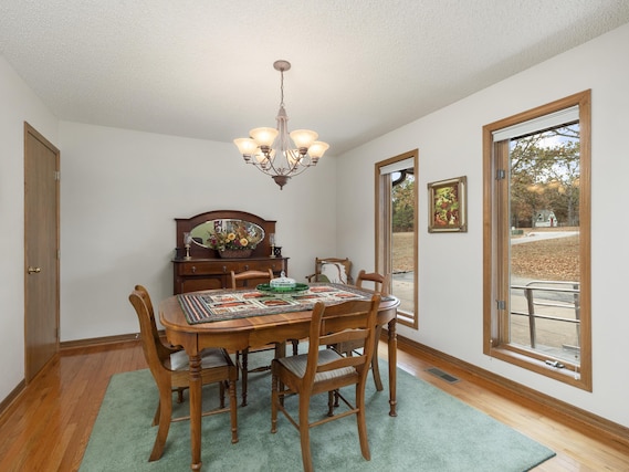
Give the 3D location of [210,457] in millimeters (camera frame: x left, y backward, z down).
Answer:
(584, -1870, 1240)

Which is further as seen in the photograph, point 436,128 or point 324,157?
point 324,157

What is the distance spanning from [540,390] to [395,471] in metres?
1.49

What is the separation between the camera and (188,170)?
4.31 m

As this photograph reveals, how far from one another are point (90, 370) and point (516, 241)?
159 inches

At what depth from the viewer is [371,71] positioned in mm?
2632

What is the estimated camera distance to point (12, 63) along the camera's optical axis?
2481mm

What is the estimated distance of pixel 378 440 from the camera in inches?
80.2

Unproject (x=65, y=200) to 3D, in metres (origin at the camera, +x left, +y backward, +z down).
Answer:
(2.80, -3.72, -0.40)

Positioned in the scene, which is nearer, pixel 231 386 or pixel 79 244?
pixel 231 386

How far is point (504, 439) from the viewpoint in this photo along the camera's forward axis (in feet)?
6.76

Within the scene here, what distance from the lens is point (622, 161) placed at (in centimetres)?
213

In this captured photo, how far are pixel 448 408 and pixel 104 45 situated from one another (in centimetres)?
349

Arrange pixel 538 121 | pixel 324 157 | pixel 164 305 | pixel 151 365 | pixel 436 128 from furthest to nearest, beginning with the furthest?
pixel 324 157 → pixel 436 128 → pixel 538 121 → pixel 164 305 → pixel 151 365

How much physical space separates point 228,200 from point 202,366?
2.84 m

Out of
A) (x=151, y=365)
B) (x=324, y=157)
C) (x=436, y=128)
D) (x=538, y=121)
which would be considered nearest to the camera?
(x=151, y=365)

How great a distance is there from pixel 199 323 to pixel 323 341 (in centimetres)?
66

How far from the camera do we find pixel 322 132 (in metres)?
4.13

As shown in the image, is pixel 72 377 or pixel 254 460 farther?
pixel 72 377

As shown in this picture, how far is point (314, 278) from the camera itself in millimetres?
4918

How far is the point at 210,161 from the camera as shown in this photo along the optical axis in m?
4.44

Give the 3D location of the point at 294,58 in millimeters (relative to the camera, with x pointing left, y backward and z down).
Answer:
(146, -2422, -1288)

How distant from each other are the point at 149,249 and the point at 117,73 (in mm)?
2113
